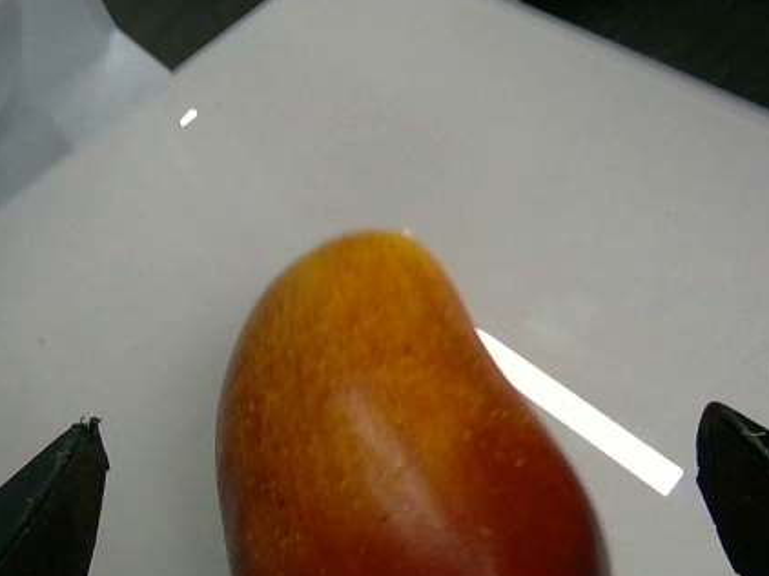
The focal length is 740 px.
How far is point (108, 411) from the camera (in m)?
0.20
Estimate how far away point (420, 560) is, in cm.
10.3
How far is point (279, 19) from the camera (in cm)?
27.5
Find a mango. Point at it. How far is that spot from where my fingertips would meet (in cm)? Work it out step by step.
Where the fingertips would meet: pixel (392, 428), depth ≈ 10.0 cm
Mango: pixel (405, 485), depth ≈ 10.9 cm
Ahead = object depth − fingertip depth = 10.9 − 10.0 = 0.9 cm
Right of the fingertips ≈ 0.3 cm
Down from the fingertips ≈ 1.1 cm
Straight-line distance = √(ahead² + right² + down²) = √(0.9² + 0.3² + 1.1²) = 1.5 cm
